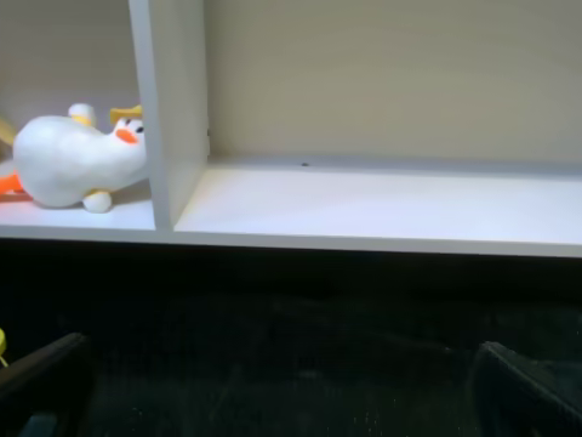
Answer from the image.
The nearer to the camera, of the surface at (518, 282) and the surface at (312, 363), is the surface at (312, 363).
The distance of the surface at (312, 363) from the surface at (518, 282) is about 9.6 inches.
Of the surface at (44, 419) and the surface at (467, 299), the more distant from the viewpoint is the surface at (467, 299).
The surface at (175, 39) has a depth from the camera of 12.2 inches.
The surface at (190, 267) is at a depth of 16.4 inches.
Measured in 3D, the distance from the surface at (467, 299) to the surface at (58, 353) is 14.7 inches.
